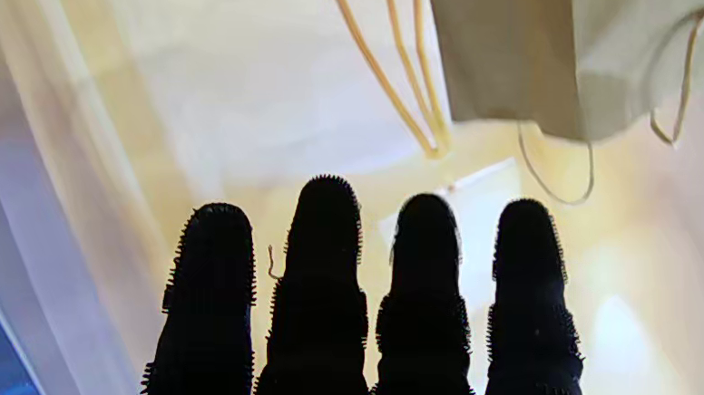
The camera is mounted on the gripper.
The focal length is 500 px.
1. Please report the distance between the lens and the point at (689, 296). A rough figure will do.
0.86 m from the camera.
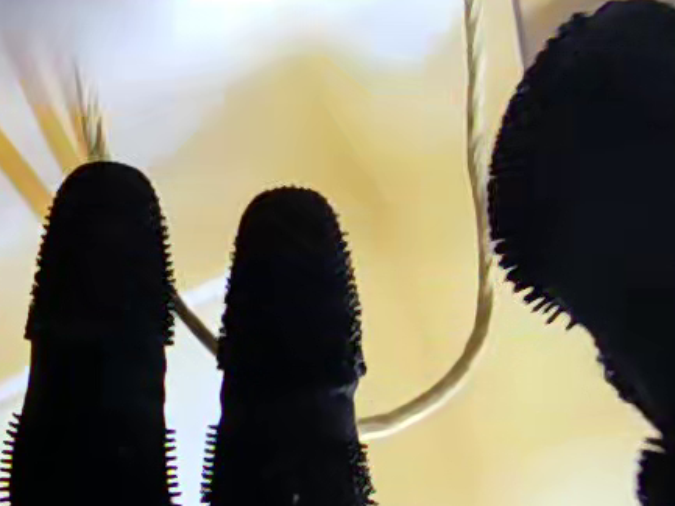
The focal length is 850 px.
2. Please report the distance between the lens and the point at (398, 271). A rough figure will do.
0.52 m from the camera.
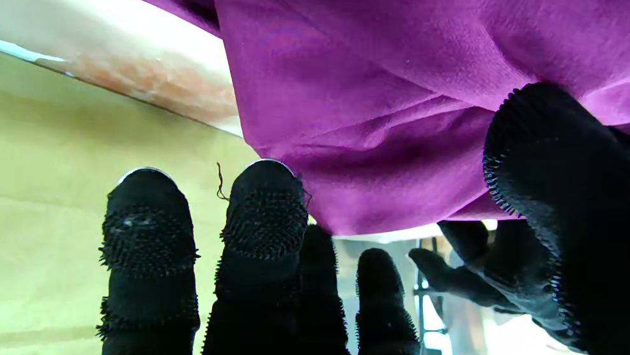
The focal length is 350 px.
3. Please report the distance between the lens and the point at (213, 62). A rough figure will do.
0.15 m from the camera.
